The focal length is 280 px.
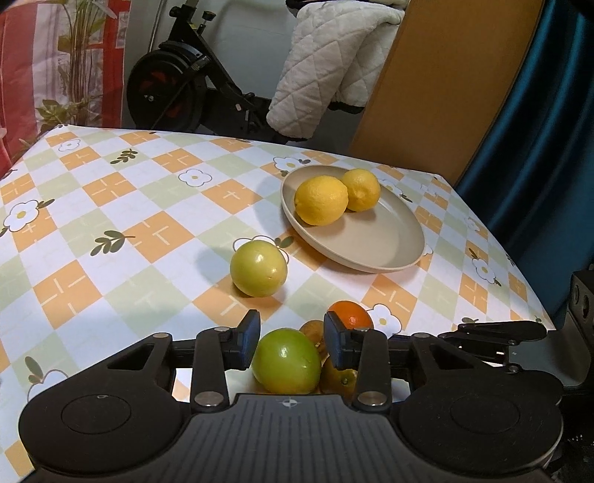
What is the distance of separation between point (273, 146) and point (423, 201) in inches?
11.62

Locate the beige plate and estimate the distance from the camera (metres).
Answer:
(389,245), 0.341 metres

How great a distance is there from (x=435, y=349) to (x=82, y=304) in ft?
0.805

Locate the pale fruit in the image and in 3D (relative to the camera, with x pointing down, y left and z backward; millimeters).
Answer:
(258, 268), at (13, 24, -214)

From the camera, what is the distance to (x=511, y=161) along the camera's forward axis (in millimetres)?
503

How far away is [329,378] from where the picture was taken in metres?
0.175

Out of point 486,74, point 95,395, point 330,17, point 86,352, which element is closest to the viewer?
point 95,395

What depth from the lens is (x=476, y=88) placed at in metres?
0.473

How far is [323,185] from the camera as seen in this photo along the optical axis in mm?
297

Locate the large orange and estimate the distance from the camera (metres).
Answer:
[351, 315], 0.213 metres

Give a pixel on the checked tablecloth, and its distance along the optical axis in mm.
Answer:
[111,223], 249 mm

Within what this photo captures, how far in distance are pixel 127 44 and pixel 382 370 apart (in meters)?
1.573

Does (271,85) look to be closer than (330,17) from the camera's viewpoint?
No

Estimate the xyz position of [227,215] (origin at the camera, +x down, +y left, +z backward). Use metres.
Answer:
(-0.040, 0.070, -0.304)

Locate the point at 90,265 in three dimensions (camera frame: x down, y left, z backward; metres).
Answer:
(0.013, 0.184, -0.208)

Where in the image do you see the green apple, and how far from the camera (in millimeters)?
(286, 366), 162 millimeters

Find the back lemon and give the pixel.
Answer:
[361,190]

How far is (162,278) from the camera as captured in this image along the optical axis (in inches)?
8.89

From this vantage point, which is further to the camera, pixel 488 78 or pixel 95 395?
pixel 488 78

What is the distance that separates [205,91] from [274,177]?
2.909ft

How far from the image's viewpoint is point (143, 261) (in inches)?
9.09

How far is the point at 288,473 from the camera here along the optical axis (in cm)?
3.7

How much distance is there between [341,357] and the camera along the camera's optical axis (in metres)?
0.108
